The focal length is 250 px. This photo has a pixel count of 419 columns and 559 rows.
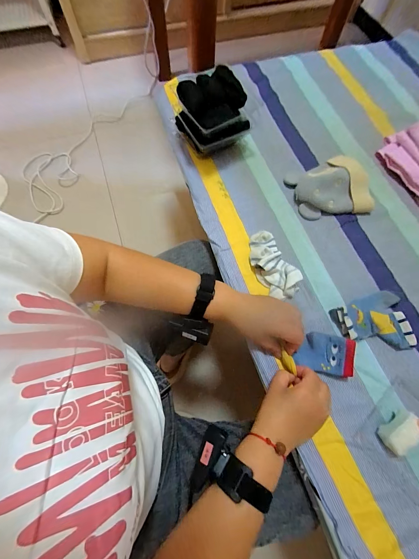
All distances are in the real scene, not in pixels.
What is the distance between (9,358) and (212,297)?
0.789 ft

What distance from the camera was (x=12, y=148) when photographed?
1.271m

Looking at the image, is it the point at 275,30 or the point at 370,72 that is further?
the point at 275,30

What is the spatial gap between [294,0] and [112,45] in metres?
1.214

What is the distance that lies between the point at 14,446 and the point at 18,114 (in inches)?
80.50

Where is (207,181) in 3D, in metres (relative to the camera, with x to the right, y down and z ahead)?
(-0.004, -0.211, 0.527)

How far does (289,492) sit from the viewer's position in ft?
1.111

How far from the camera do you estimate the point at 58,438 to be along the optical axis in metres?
0.176

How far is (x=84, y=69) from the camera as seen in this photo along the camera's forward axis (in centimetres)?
152.5

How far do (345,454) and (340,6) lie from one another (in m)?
2.170

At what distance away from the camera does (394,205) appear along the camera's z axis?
51.3 cm

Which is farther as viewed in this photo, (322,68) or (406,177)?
(322,68)

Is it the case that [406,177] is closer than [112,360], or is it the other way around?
[112,360]

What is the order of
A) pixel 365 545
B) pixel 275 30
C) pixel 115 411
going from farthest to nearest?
pixel 275 30, pixel 365 545, pixel 115 411

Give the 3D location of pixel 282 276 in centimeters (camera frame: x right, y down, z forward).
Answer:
(13.1, -0.5, 44.3)

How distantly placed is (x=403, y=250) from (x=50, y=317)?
58.7cm

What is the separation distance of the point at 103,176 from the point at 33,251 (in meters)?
1.097

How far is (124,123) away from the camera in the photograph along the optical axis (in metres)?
1.343

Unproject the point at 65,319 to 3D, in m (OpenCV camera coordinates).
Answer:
(-0.123, 0.034, 0.208)

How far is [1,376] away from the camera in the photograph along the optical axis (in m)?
0.162

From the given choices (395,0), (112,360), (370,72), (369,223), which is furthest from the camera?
(395,0)

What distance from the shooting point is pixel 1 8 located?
1.481 meters

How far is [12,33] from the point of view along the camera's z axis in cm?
151.3
